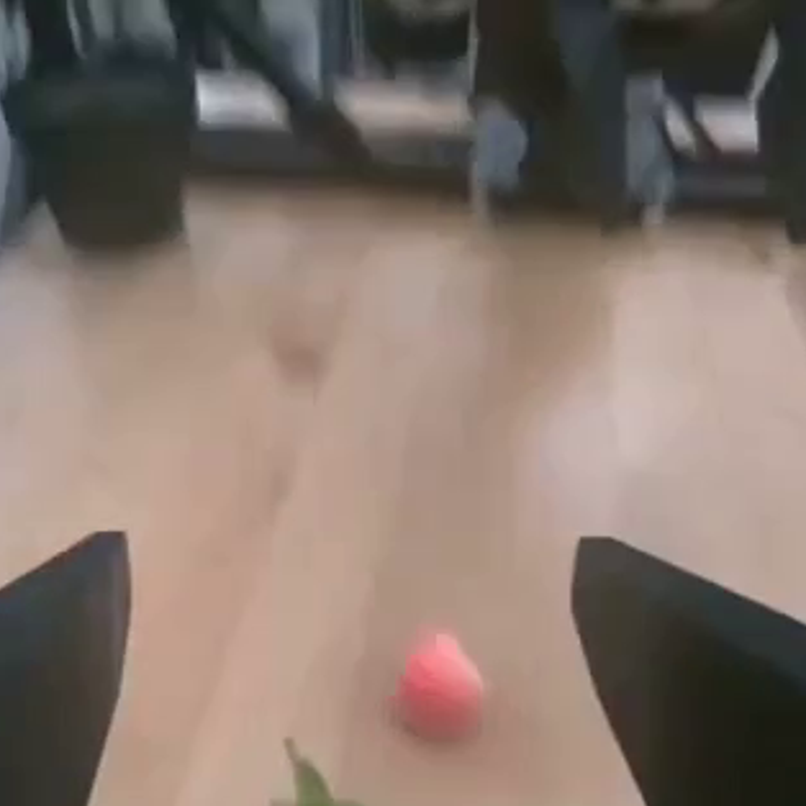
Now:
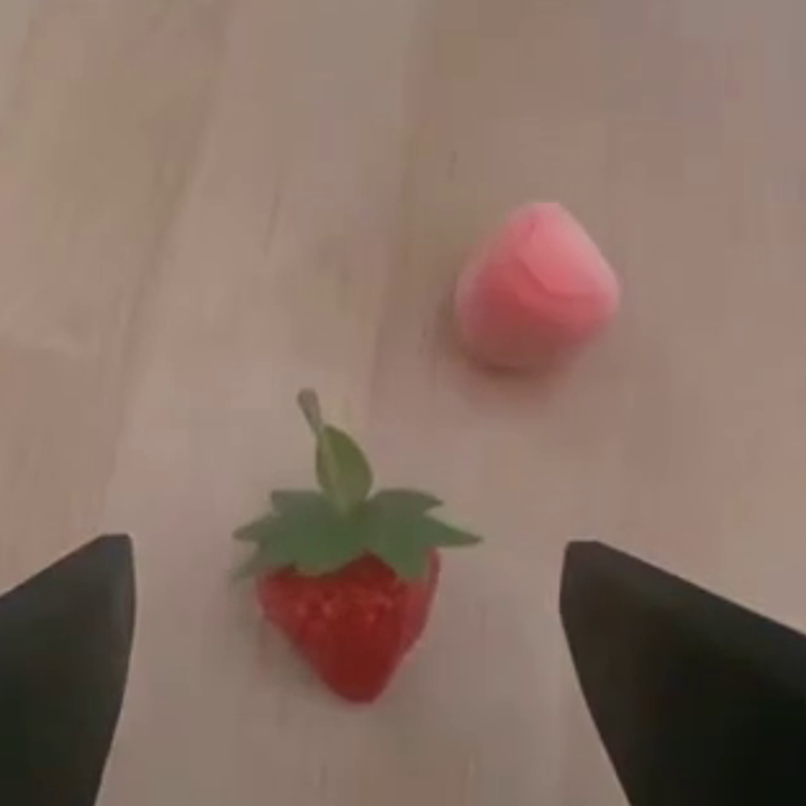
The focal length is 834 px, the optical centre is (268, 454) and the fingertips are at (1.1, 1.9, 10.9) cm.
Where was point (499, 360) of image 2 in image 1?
[421, 730]
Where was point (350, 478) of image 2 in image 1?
[311, 788]
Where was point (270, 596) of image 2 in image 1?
out of view
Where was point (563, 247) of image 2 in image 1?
[446, 656]
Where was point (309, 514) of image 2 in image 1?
out of view
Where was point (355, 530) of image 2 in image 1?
out of view
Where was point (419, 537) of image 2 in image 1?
out of view
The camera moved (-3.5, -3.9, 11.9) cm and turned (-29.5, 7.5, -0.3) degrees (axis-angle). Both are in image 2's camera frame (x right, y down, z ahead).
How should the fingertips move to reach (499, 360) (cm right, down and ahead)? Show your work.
Same point in image 1: (421, 730)
Lens distortion: small
Corrected for the turn = (421, 730) rotated by (29.5, -7.5, 0.3) degrees = (305, 288)
Parallax in x = 305 − 499 = -194 px
Pixels from centre = 305 − 268 = 37 px
Depth = (focal length × move right − pixels from centre × move ahead) ÷ parallax = (834 × (-3.5) − 37 × 11.9) ÷ (-194) = (-2919 − 440.3) ÷ (-194) = -3359.3 ÷ (-194) = 17.3 cm
Right of the camera = (x − centre x) × depth ÷ focal length = (499 − 268) × 17.3 ÷ 834 = 4.8 cm
Down from the camera = (y − centre y) × depth ÷ focal length = (360 − 454) × 17.3 ÷ 834 = -1.9 cm
From the fingertips = (right, down, depth) − fingertips = (4.8, -1.9, 17.3) − (1.1, 1.9, 10.9) = (3.7, -3.8, 6.4) cm
Between the fingers? no
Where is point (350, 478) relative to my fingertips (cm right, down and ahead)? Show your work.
Same point in image 1: (311, 788)
Lens distortion: small
Corrected for the turn = (311, 788) rotated by (29.5, -7.5, 0.3) degrees = (199, 341)
Parallax in x = 199 − 350 = -151 px
Pixels from centre = 199 − 268 = -69 px
Depth = (focal length × move right − pixels from centre × move ahead) ÷ parallax = (834 × (-3.5) − (-69) × 11.9) ÷ (-151) = (-2919 − (-821.1)) ÷ (-151) = -2097.9 ÷ (-151) = 13.9 cm
Right of the camera = (x − centre x) × depth ÷ focal length = (350 − 268) × 13.9 ÷ 834 = 1.4 cm
Down from the camera = (y − centre y) × depth ÷ focal length = (478 − 454) × 13.9 ÷ 834 = 0.4 cm
From the fingertips = (right, down, depth) − fingertips = (1.4, 0.4, 13.9) − (1.1, 1.9, 10.9) = (0.3, -1.5, 3.0) cm
Between the fingers? no
